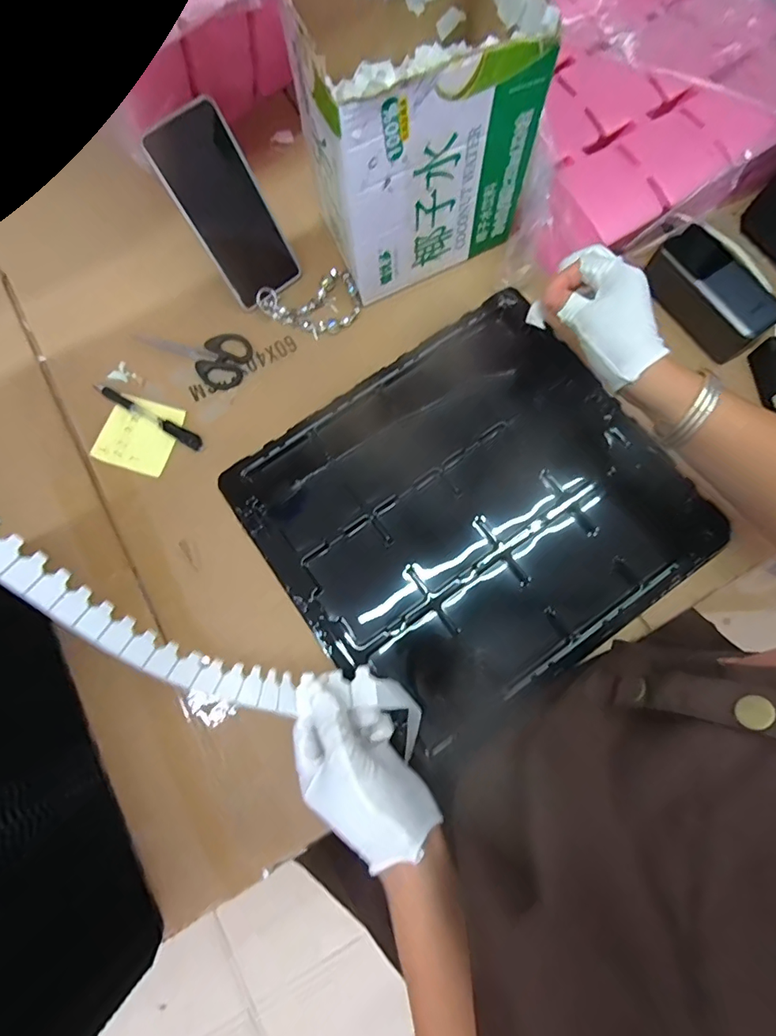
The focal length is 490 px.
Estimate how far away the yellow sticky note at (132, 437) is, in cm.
51.0
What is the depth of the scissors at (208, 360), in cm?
53.3
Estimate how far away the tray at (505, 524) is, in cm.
47.7
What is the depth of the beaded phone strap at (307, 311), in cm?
53.2
